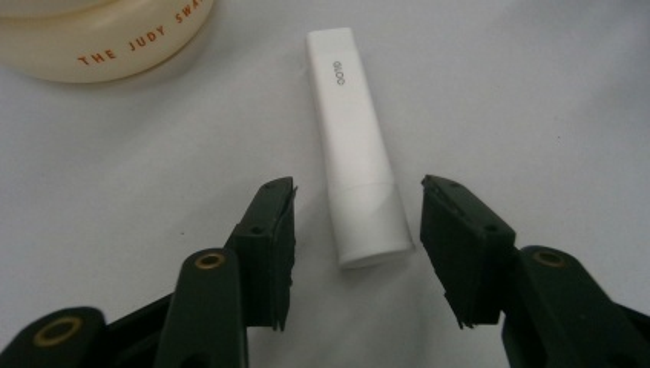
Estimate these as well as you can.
Q1. How far away does the short white flat stick seen at <357, 144> sit from the point where this was shot?
A1. 10.9cm or so.

Q2. If I'm looking through this camera, how far away is point <140, 128>?
A2. About 13.2cm.

Q3. Camera distance of point <380, 279>?
A3. The depth is 11.4cm.

Q4. At what distance from the camera does point <120, 138> appear?
A4. 13.0cm from the camera.

Q5. For this image, determine the depth of point <241, 134>.
A5. It's 13.2cm away.

